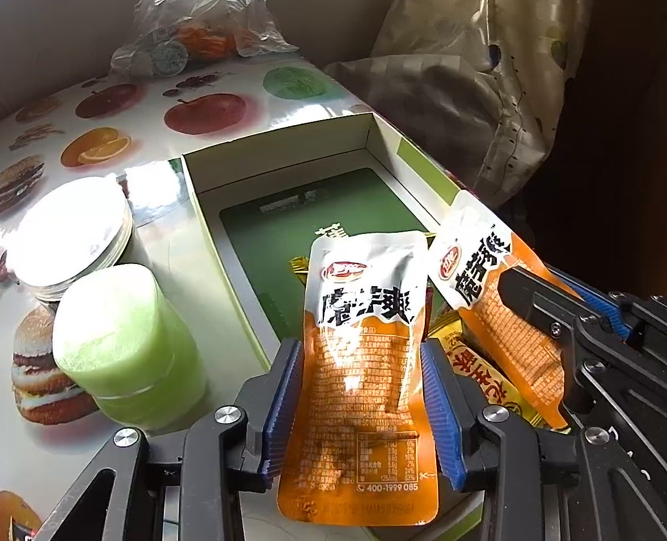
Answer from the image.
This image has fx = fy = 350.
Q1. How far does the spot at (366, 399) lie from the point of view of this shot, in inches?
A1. The spot at (366, 399) sits about 4.5 inches away.

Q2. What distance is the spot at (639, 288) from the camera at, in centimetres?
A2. About 56.2 centimetres from the camera.

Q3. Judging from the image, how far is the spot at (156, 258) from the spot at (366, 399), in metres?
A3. Roughly 0.154 metres.

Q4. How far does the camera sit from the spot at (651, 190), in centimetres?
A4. Roughly 47.8 centimetres.

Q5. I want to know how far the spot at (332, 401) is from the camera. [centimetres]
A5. Estimated at 11.5 centimetres.

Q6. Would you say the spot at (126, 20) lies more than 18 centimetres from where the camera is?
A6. Yes

